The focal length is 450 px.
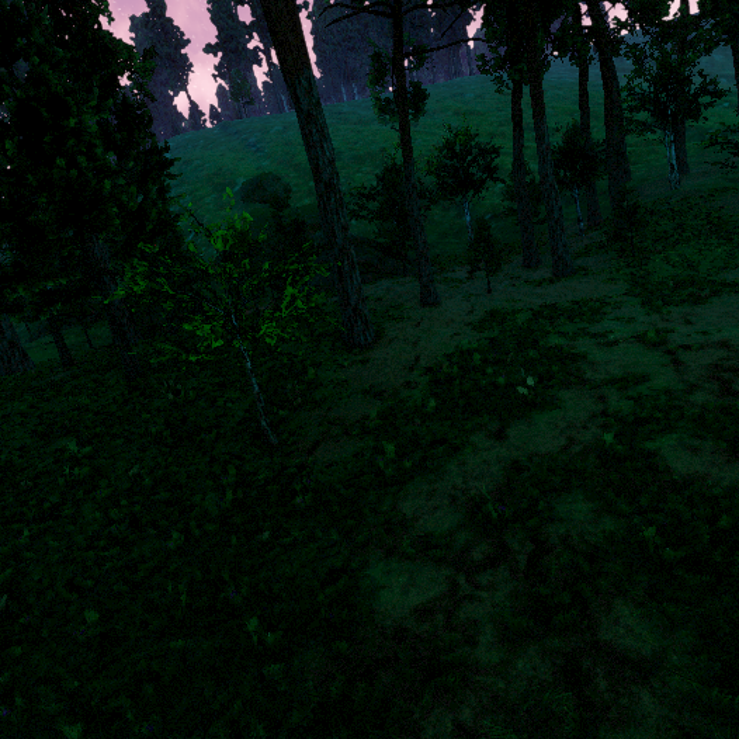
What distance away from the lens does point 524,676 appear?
4463 mm

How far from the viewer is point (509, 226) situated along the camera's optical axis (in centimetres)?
3953

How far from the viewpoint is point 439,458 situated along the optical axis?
9380 mm

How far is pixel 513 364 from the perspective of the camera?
12971 mm

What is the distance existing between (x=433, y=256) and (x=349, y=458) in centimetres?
3132

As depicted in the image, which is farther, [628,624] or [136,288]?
[136,288]

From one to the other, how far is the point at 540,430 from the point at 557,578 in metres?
4.21

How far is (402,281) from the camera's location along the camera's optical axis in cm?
2452

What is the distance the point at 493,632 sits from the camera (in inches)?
198

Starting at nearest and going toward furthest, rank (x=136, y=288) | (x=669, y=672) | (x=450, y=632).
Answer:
(x=669, y=672) < (x=450, y=632) < (x=136, y=288)

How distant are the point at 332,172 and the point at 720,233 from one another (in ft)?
69.3

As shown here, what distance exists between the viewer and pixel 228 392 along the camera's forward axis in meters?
13.6

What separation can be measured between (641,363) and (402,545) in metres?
8.09

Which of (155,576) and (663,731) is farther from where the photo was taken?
(155,576)

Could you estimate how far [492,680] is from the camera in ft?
14.8

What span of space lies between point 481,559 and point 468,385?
6149 mm

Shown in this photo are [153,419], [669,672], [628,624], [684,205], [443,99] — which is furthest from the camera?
[443,99]

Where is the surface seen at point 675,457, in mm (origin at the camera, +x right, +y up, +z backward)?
(4777, -1376, -7156)

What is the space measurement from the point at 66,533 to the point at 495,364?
1140 centimetres

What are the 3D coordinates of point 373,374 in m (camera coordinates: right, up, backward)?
(0.10, -0.15, -13.94)

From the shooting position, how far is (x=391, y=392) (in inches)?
502

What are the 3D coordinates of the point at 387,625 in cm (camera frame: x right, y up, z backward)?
(21, -316, -552)

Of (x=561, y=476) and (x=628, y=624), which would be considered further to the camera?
(x=561, y=476)
